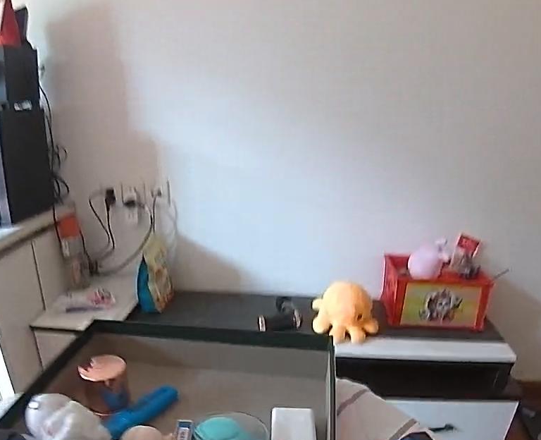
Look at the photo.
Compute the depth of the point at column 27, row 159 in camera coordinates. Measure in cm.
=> 125.2 centimeters.
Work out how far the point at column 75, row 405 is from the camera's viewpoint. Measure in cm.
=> 27.5 centimeters.
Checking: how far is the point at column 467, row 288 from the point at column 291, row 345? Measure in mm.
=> 980 millimeters.
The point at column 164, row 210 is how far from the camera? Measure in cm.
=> 147.5 centimeters.
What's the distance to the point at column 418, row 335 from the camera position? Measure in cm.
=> 122.2 centimeters.
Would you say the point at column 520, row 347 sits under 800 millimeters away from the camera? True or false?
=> False.
